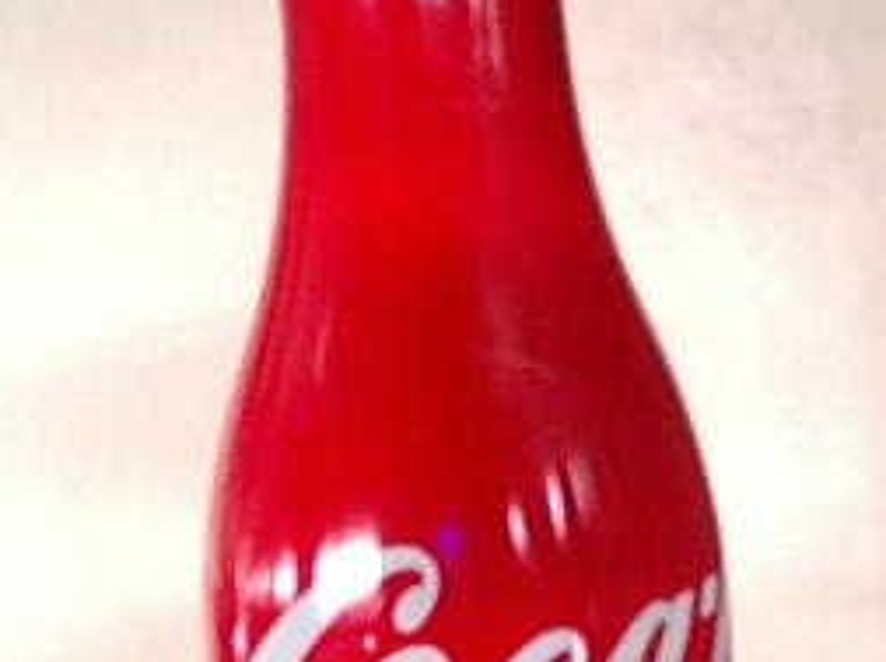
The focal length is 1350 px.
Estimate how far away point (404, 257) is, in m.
0.110
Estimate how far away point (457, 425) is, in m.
0.108
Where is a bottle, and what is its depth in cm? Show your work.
Location: (467, 597)
Endpoints: (226, 441), (683, 413)
Apparent size = √((683 − 226)² + (441 − 413)²) = 458 px
Real size ≈ 3.9 cm
Depth = focal length × real size / apparent size = 1350 × 3.9 / 458 = 11.5 cm
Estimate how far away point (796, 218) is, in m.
0.246
